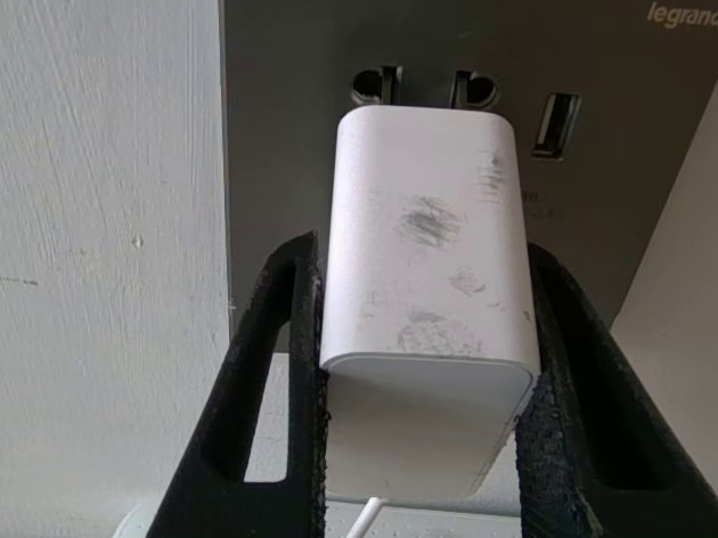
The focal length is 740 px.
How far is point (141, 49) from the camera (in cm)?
13.5
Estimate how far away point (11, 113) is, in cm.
14.3
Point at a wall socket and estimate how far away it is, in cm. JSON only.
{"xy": [483, 46], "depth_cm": 12.6}
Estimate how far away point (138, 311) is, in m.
0.177
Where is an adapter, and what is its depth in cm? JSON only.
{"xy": [427, 249], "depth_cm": 10.8}
